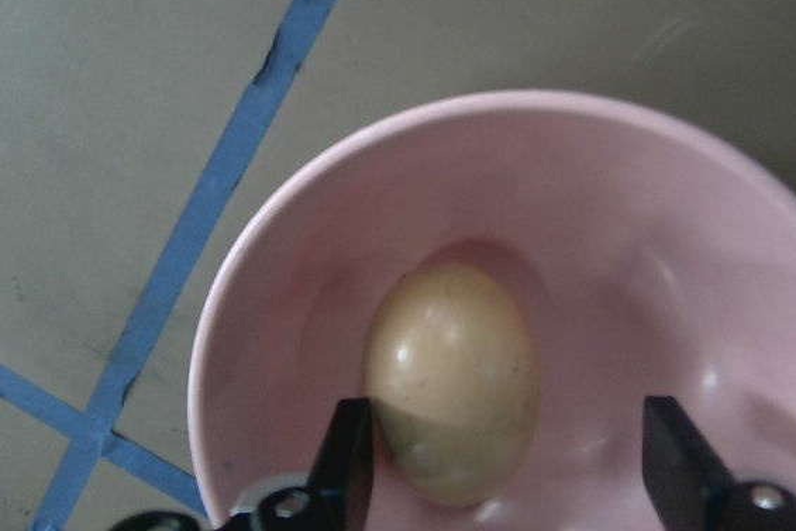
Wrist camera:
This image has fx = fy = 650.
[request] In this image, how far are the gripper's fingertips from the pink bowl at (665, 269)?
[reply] 55 mm
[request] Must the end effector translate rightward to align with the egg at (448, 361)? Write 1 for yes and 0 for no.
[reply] 0
